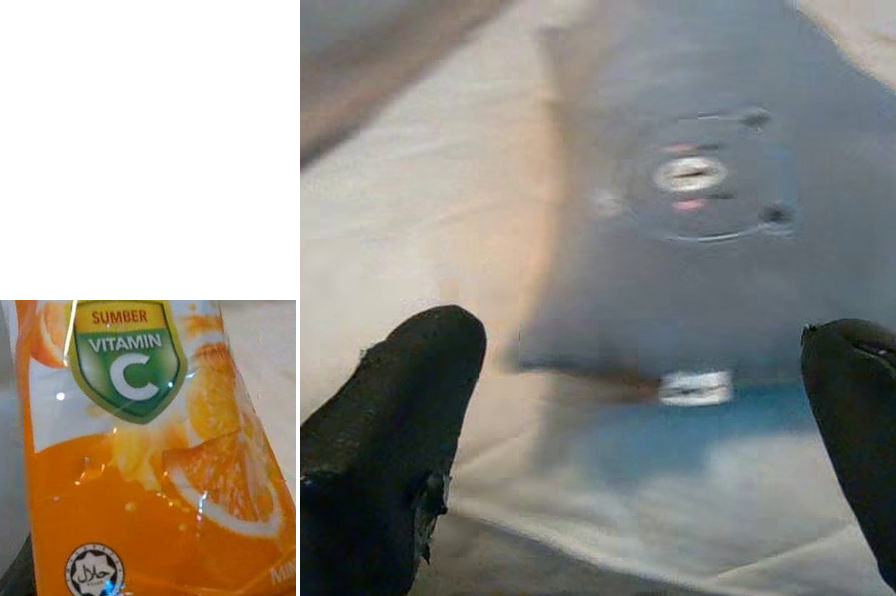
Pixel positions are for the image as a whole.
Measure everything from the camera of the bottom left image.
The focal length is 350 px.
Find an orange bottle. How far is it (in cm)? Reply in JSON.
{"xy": [156, 487], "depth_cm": 5.9}
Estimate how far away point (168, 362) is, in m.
0.065
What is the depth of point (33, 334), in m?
0.065
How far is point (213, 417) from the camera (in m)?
0.065
